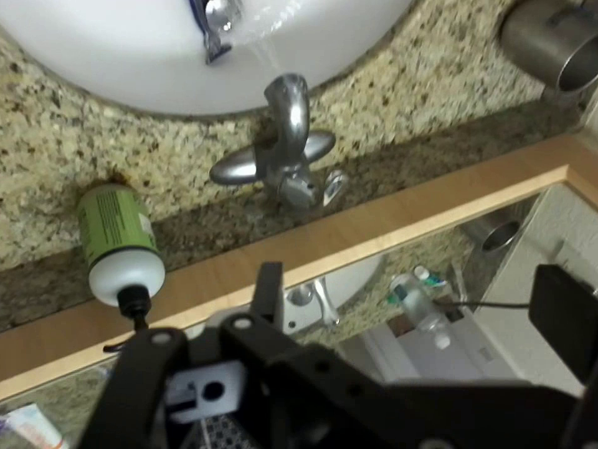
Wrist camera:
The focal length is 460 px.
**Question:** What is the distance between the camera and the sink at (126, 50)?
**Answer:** approx. 407 millimetres

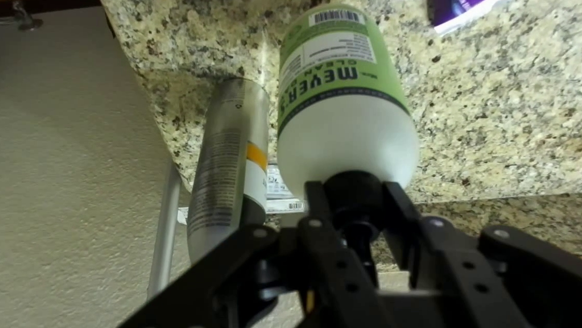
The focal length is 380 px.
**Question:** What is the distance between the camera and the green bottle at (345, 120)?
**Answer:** approx. 162 millimetres

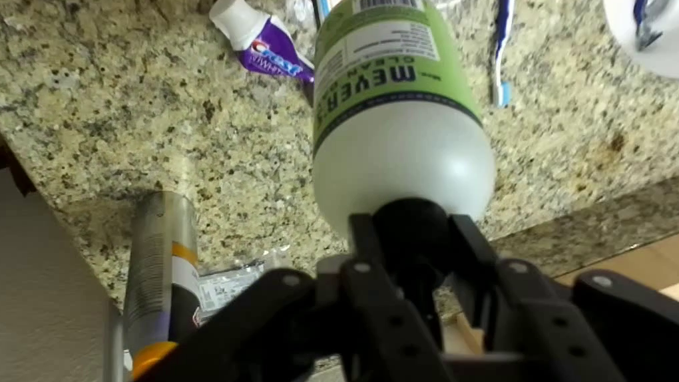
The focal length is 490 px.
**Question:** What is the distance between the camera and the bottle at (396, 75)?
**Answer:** approx. 170 millimetres

